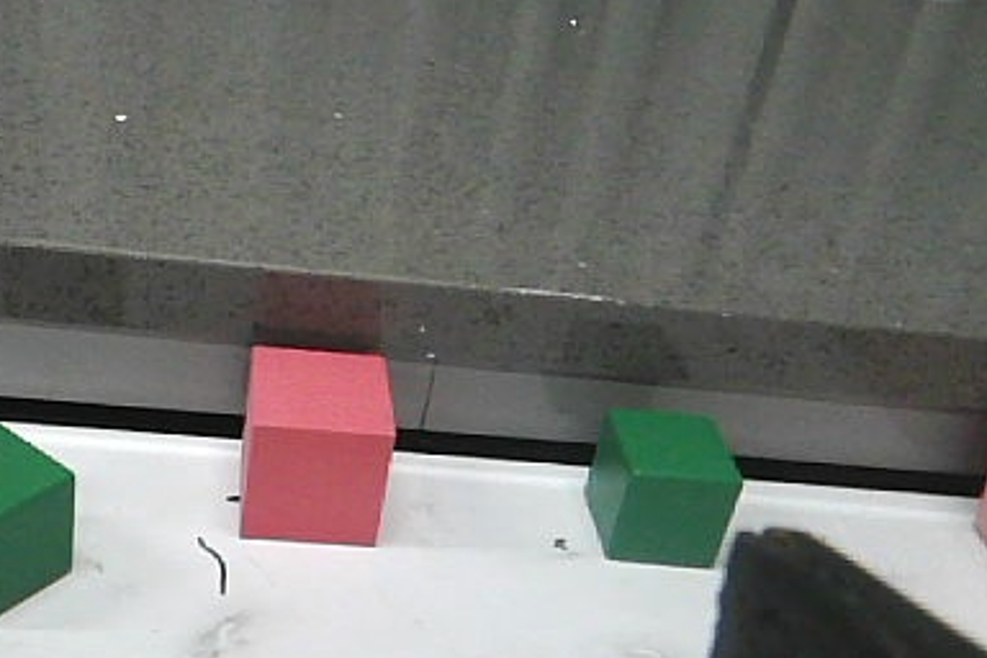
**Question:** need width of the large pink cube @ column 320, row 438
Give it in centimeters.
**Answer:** 6.0 centimeters

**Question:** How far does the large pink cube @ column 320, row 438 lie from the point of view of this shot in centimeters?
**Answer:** 51.2 centimeters

